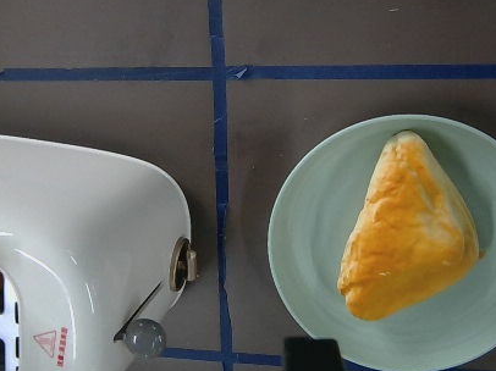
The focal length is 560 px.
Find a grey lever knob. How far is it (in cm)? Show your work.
Position in the image: (144, 338)
Opposite edges: (122, 338), (165, 338)
Span in the image = 165 - 122 = 43 px
Real span ≈ 2.5 cm
Depth = focal length × real span / span in the image = 560 × 2.5 / 43 = 32.6 cm
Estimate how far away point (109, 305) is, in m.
0.31
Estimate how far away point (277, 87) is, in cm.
41.6
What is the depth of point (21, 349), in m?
0.31
